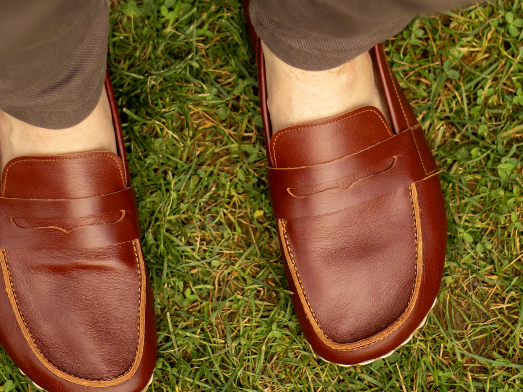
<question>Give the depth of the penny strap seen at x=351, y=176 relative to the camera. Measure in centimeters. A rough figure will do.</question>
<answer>~45 cm</answer>
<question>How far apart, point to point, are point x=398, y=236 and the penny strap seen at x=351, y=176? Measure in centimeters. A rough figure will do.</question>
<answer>~5 cm</answer>
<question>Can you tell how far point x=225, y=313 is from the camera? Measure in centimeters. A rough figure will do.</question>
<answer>~51 cm</answer>
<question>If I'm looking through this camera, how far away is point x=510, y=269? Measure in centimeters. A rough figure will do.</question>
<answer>~51 cm</answer>
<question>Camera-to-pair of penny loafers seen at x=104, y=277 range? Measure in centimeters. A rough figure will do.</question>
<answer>~46 cm</answer>
